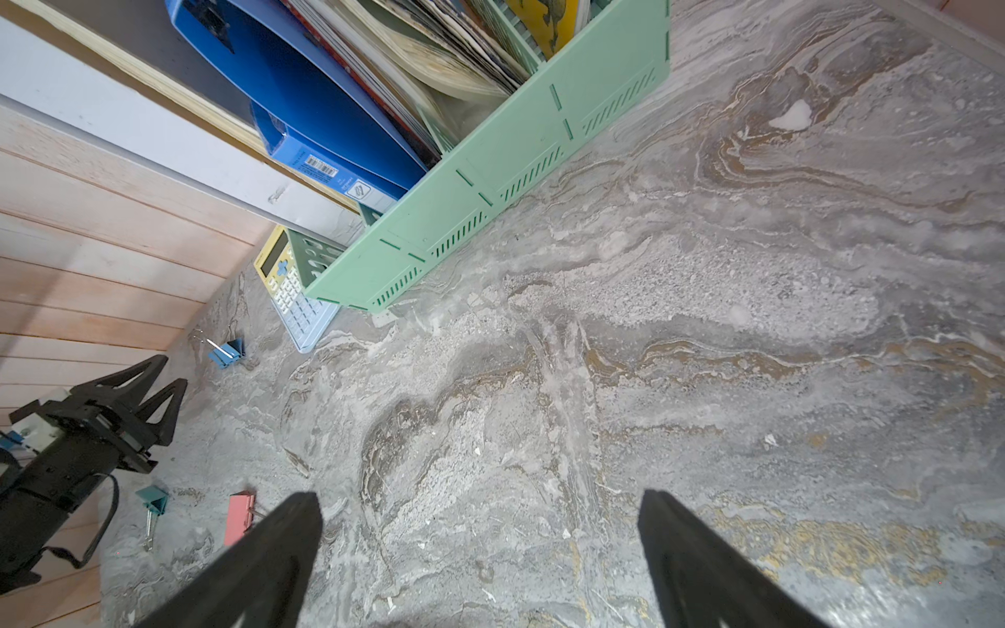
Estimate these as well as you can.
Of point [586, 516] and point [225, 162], point [586, 516] is lower.
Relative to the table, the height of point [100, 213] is 0.140 m.
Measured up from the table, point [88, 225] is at 0.144 m.
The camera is 0.277 m above the table.
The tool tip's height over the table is 0.186 m.
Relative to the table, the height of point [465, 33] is 0.115 m.
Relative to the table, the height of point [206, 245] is 0.033 m.
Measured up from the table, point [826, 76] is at 0.000 m.
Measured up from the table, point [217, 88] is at 0.189 m.
